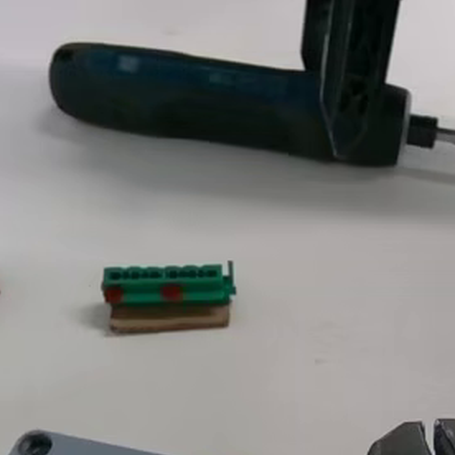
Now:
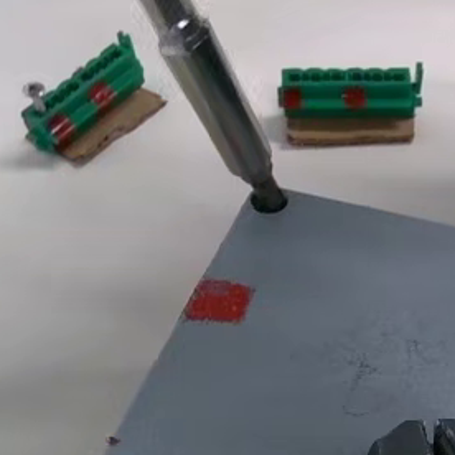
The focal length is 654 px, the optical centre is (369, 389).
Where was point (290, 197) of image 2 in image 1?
[55, 440]
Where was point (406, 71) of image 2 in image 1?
[218, 268]
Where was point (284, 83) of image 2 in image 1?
[106, 281]
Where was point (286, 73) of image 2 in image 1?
[108, 271]
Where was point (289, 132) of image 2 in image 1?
[112, 322]
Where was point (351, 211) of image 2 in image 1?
[114, 446]
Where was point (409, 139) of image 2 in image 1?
[225, 323]
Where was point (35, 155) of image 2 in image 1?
out of view
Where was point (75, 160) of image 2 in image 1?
out of view
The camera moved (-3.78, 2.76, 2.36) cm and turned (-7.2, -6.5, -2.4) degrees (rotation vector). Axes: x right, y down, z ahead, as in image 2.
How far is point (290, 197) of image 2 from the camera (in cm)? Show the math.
Same point in image 1: (55, 440)
Lens distortion: small
Without the rotation = (55, 440) rotated by (7.2, 6.5, 2.4) degrees = (142, 346)
Shift in y = 346 − 197 = 149 px
Pixels from centre = 346 − 389 = -43 px
Depth = (focal length × move down − pixels from centre × move ahead) / shift = (654 × 2.76 − (-43) × 2.36) / 149 = (1805.04 − (-101.48)) / 149 = 1906.52 / 149 = 12.8 cm
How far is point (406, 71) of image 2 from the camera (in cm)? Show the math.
Same point in image 1: (218, 268)
Lens distortion: small
Without the rotation = (218, 268) rotated by (7.2, 6.5, 2.4) degrees = (298, 179)
Shift in x = 298 − 406 = -108 px
Pixels from centre = 298 − 369 = -71 px
Depth = (focal length × move right − pixels from centre × move ahead) / shift = (654 × (-3.78) − (-71) × 2.36) / (-108) = (-2472.12 − (-167.56)) / (-108) = -2304.56 / (-108) = 21.3 cm
